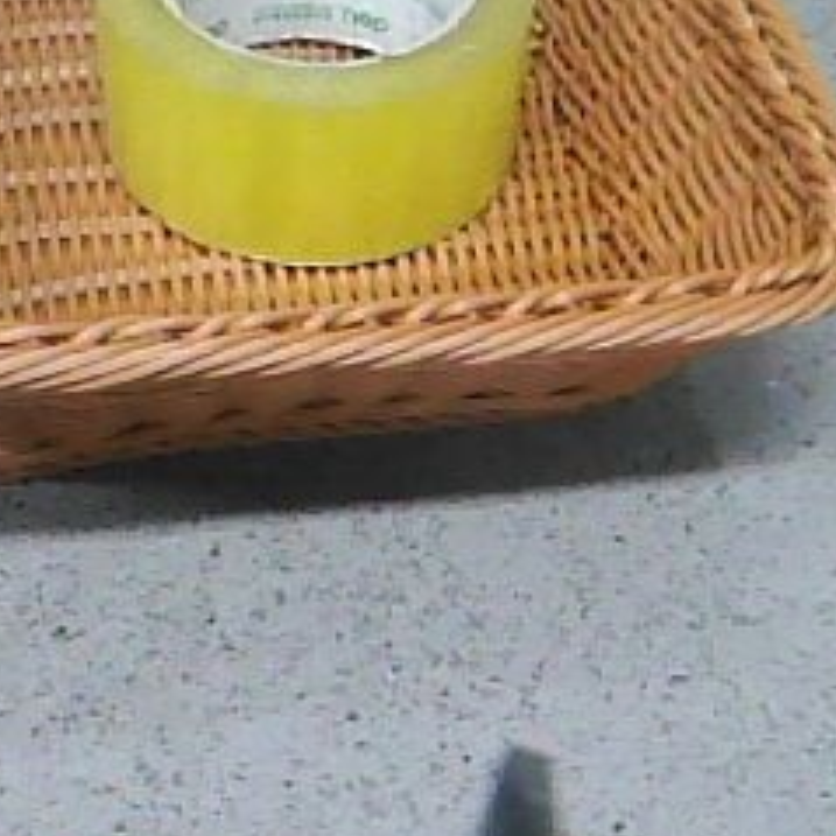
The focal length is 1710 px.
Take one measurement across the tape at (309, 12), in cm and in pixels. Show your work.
True size ≈ 10.4 cm
Edge pixels: (99, 55), (526, 55)
Size in the image = 526 - 99 = 427 px
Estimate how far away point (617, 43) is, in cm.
46.3
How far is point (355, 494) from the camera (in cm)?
40.7
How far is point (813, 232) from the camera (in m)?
0.378
